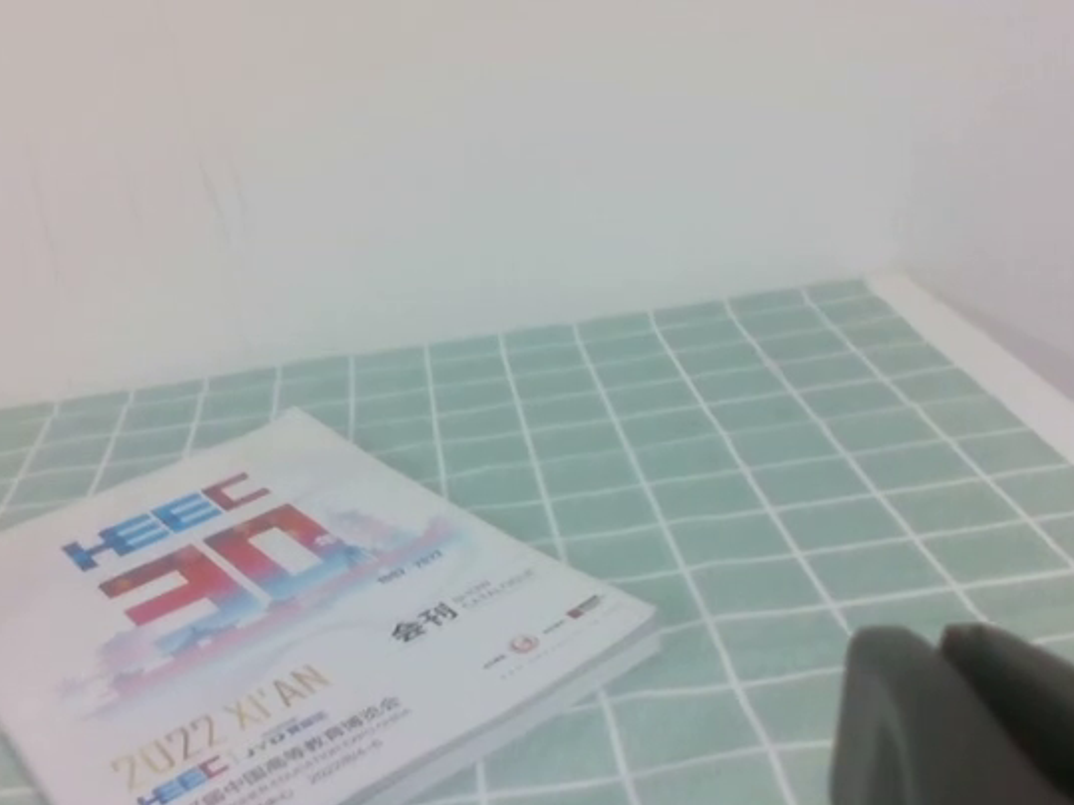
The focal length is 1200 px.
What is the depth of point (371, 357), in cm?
75.6
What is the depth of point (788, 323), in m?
0.710
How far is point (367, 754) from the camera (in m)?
0.402
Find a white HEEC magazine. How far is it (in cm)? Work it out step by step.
Pixel: (266, 638)
Edges: (27, 768), (458, 506)
Span in pixels = sqrt((458 - 27)**2 + (768 - 506)**2) = 504 px
Physical span ~ 21.0 cm
Depth = focal length * physical span / span in pixels = 1200 * 21.0 / 504 = 50.0 cm
